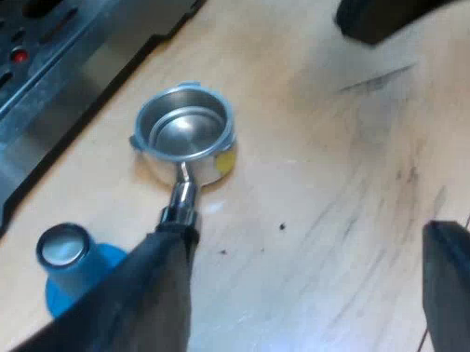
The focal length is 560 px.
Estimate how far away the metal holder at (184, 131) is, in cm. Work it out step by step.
Physical span ≈ 6.1 cm
Opposite edges: (135, 130), (223, 176)
Span in pixels = √((223 - 135)² + (176 - 130)²) = 99 px
Distance = focal length · physical span / span in pixels = 560 · 6.1 / 99 = 34.5 cm
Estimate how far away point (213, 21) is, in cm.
44.1
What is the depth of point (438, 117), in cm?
40.2
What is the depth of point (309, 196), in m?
0.362
